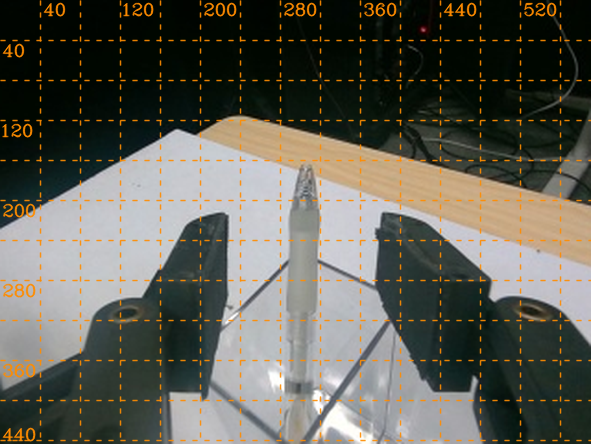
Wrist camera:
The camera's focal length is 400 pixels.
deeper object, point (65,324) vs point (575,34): point (575,34)
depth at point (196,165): 41.8 centimetres
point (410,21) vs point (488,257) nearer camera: point (488,257)
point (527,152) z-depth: 145.7 centimetres
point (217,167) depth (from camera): 41.2 centimetres
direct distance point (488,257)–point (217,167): 26.2 centimetres
